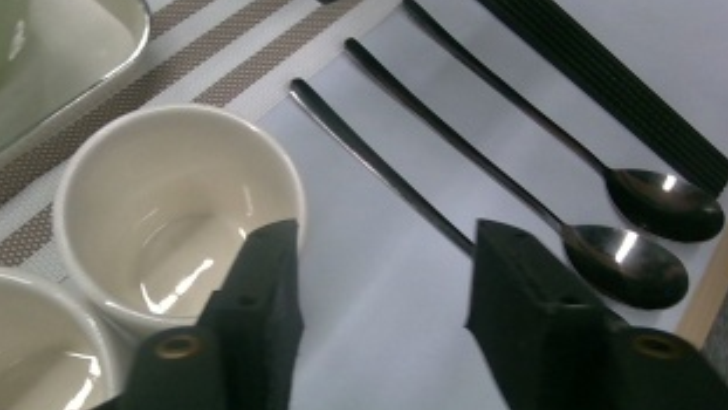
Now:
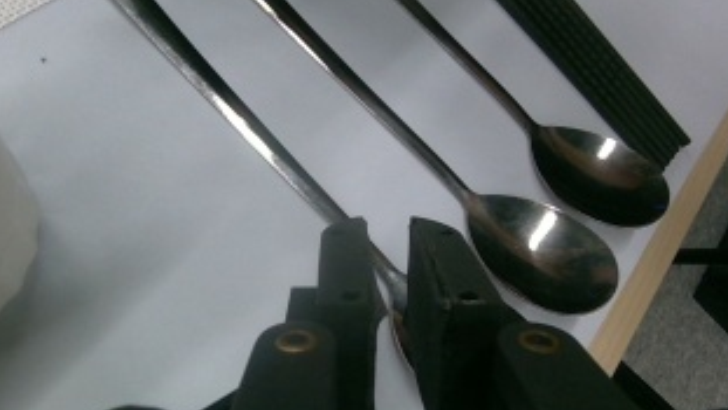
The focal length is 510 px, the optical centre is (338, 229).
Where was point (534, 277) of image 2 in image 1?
[624, 284]
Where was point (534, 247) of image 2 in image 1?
[620, 261]
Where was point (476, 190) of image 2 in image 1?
[567, 222]
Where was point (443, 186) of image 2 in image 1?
[543, 221]
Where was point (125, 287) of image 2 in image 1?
[337, 303]
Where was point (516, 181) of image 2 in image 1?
[598, 213]
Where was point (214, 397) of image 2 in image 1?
[403, 377]
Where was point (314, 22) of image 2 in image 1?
[435, 109]
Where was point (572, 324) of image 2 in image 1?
[656, 318]
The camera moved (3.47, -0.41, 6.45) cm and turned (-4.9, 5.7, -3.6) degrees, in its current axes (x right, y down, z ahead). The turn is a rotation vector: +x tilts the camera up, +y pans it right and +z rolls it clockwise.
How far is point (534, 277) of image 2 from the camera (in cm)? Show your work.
Same point in image 1: (624, 284)
Lens distortion: small
Corrected for the turn = (624, 284) rotated by (4.9, -5.7, 3.6) degrees = (557, 254)
Parallax in x = 557 − 534 = 23 px
Pixels from centre = 557 − 338 = 219 px
Depth = (focal length × move right − pixels from centre × move ahead) / parallax = (510 × 3.47 − 219 × 6.45) / 23 = (1769.7 − 1412.55) / 23 = 357.15 / 23 = 15.5 cm
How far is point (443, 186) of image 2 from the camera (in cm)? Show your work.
Same point in image 1: (543, 221)
Lens distortion: small
Corrected for the turn = (543, 221) rotated by (4.9, -5.7, 3.6) degrees = (488, 189)
Parallax in x = 488 − 443 = 45 px
Pixels from centre = 488 − 338 = 150 px
Depth = (focal length × move right − pixels from centre × move ahead) / parallax = (510 × 3.47 − 150 × 6.45) / 45 = (1769.7 − 967.5) / 45 = 802.2 / 45 = 17.8 cm
